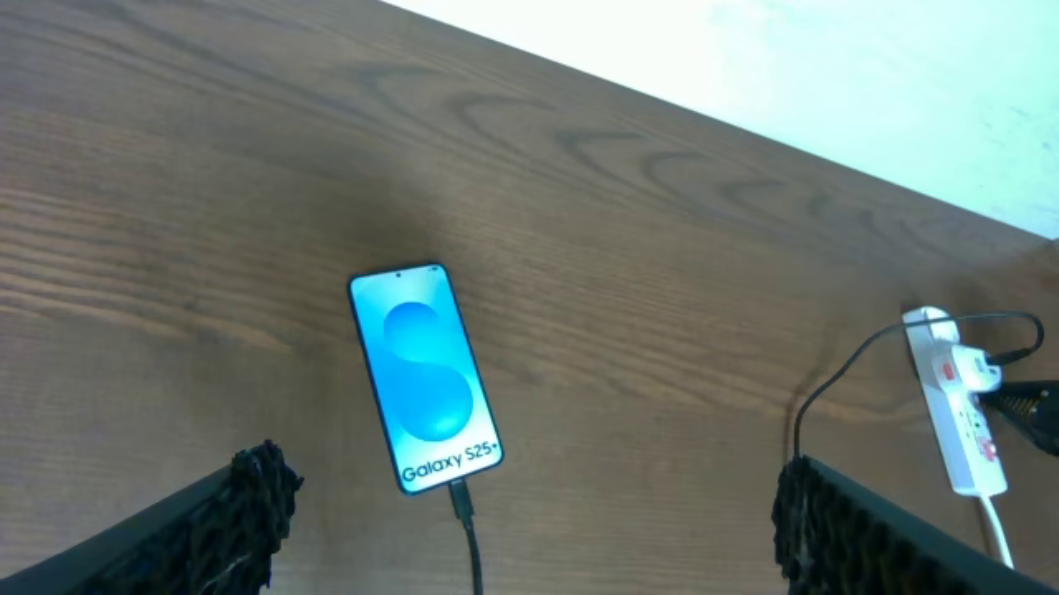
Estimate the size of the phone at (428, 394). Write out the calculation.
Real size ≈ 15.3 cm
Edge pixels: (391, 270), (453, 477)
Apparent size = √((453 - 391)² + (477 - 270)²) = 216 px
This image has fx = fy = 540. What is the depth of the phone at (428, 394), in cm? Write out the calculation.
Distance = focal length · real size / apparent size = 540 · 15.3 / 216 = 38.2 cm
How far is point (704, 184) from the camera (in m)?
0.584
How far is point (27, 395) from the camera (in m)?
0.294
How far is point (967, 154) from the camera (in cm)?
69.2
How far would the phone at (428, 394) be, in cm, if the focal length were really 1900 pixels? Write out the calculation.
Distance = focal length · real size / apparent size = 1900 · 15.3 / 216 = 134.6 cm
